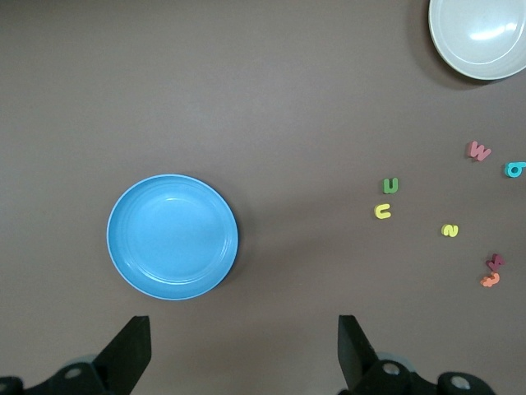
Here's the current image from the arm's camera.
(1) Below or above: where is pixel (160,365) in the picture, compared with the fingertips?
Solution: below
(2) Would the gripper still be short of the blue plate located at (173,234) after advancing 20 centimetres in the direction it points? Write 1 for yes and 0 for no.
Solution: 1
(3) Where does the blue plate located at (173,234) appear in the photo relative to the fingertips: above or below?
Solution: above
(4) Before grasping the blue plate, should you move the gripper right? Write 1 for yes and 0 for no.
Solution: 0
